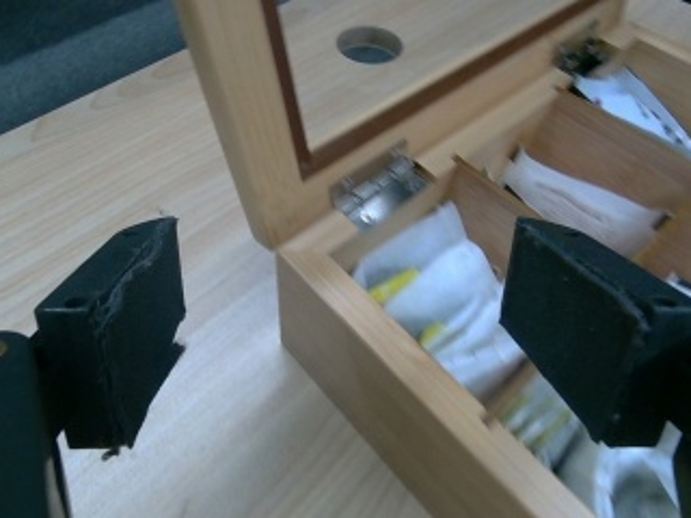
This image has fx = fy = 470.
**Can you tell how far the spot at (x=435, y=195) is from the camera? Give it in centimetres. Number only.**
18.4

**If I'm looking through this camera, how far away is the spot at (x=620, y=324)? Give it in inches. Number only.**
2.5

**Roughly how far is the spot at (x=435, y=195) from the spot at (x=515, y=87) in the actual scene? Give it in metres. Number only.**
0.067

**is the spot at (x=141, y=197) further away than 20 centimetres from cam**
Yes.

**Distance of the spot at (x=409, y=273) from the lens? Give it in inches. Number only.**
7.2

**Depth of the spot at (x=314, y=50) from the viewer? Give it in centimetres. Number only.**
34.3

